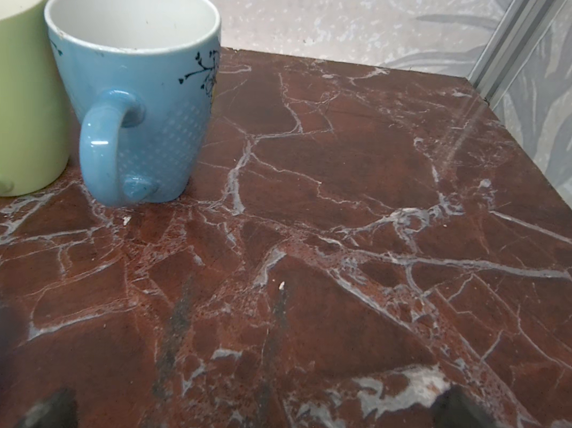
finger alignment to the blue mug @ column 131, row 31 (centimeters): left 7 / up 8
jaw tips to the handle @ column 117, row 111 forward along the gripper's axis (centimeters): 8
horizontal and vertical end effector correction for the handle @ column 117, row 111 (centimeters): left 5 / up 5
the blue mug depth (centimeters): 21
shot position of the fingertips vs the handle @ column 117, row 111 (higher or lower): lower
